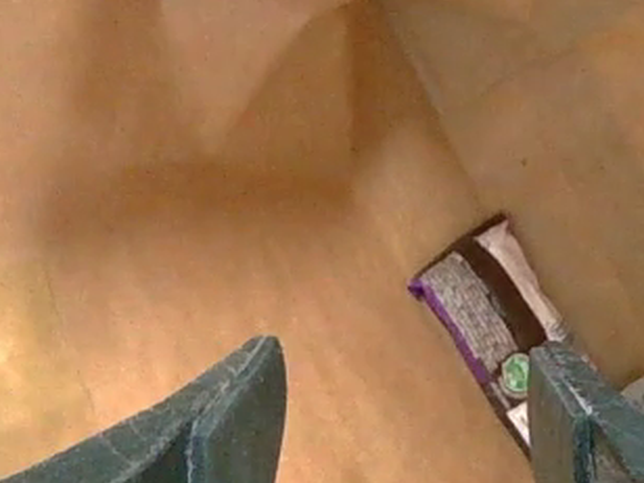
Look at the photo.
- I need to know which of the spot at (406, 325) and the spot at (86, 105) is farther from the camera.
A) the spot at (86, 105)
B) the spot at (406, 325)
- B
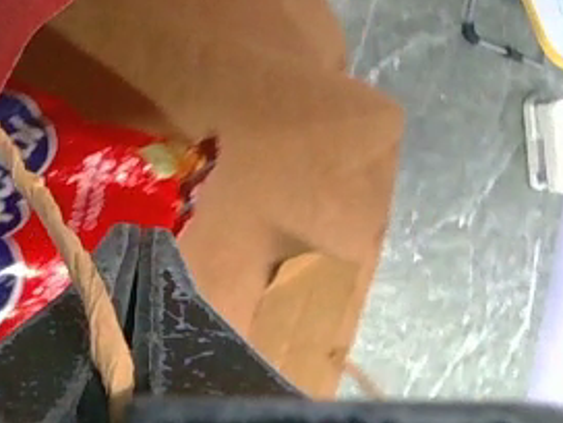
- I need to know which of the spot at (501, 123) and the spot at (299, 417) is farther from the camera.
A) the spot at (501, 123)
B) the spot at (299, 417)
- A
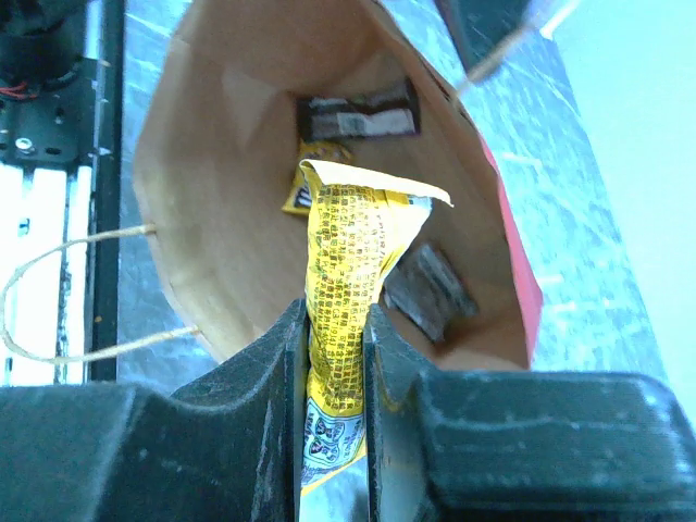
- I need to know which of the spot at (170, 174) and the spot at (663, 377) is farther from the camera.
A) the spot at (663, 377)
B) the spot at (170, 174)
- A
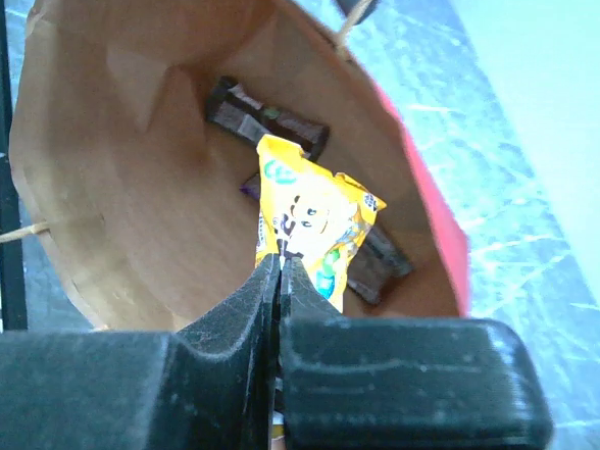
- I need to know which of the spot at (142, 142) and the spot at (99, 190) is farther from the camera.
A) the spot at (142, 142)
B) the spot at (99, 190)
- A
